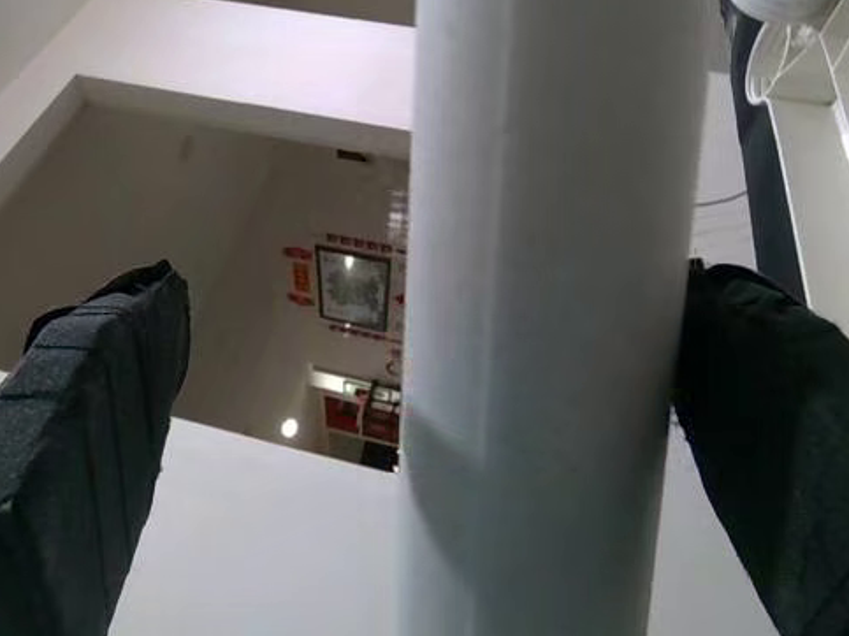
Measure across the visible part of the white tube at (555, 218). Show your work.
Real span ≈ 3.0 cm
Opposite edges: (411, 213), (689, 224)
Span in pixels = √((689 - 411)² + (224 - 213)²) = 278 px
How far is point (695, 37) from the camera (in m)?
0.073
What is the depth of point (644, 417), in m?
0.081
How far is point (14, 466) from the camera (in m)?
0.061
